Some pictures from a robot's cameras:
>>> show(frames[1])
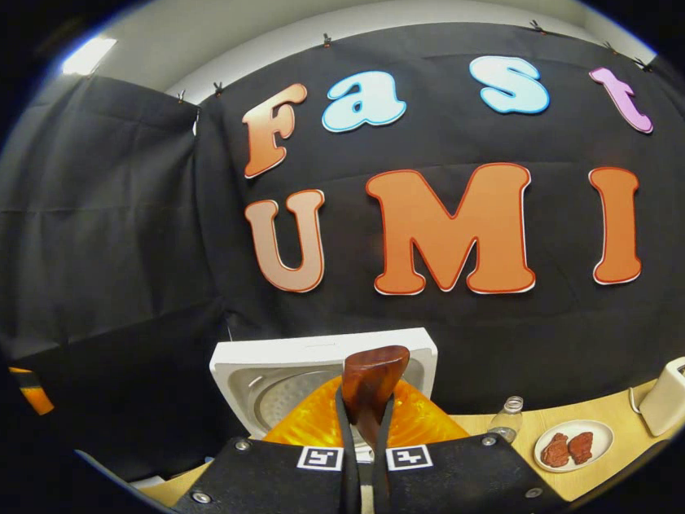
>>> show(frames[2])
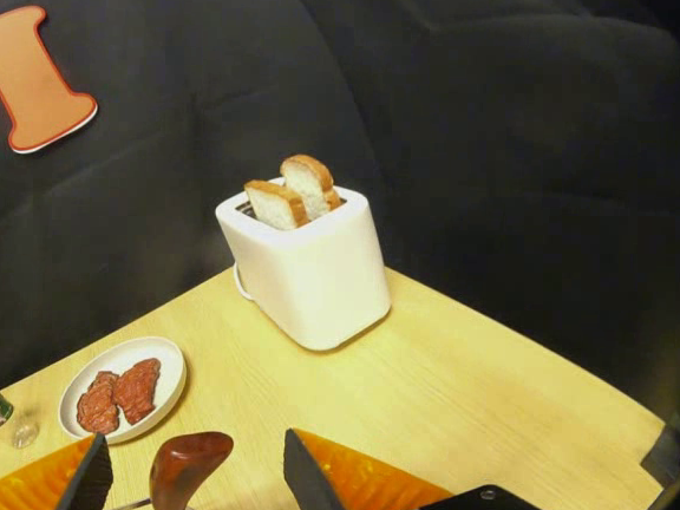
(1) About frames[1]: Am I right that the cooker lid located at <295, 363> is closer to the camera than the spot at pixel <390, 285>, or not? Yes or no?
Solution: Yes.
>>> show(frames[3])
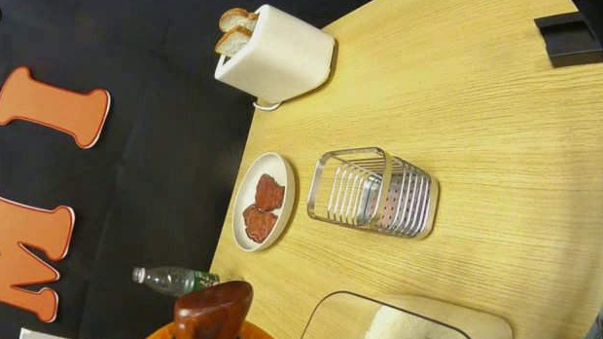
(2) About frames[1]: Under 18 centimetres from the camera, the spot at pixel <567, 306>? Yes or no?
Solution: No.
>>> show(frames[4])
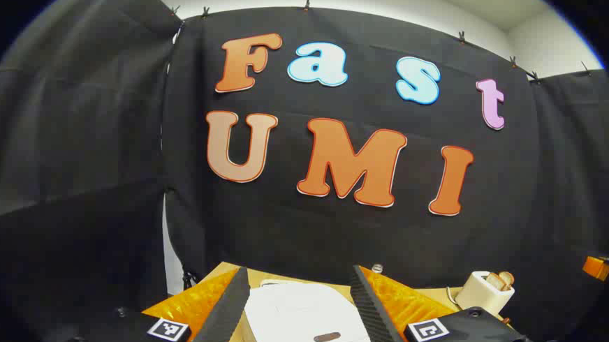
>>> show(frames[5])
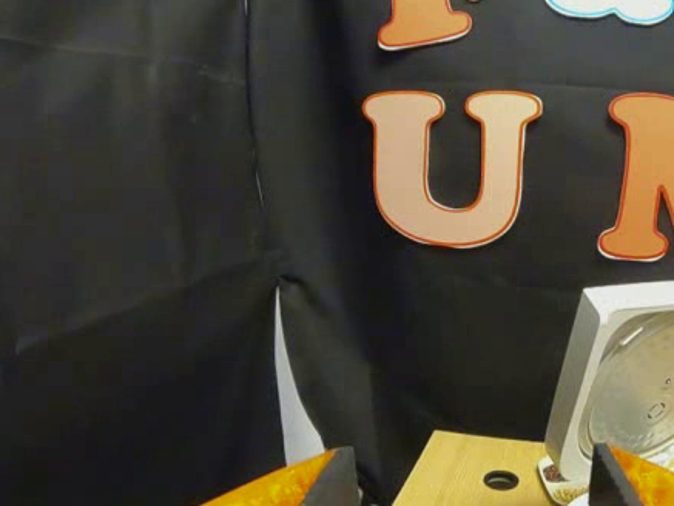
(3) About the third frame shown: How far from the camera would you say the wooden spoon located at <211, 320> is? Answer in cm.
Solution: ~8.9 centimetres.
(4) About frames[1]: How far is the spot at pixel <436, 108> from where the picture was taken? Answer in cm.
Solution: ~49.6 centimetres.
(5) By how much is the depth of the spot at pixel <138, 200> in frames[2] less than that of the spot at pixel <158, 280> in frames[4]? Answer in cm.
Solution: 28.2 centimetres.
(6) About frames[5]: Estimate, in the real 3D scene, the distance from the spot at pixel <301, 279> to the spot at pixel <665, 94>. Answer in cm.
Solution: ~81.5 centimetres.
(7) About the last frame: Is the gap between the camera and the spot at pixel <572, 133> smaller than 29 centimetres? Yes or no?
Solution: No.
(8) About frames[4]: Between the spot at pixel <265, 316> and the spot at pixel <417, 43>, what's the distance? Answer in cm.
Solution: ~115.8 centimetres.
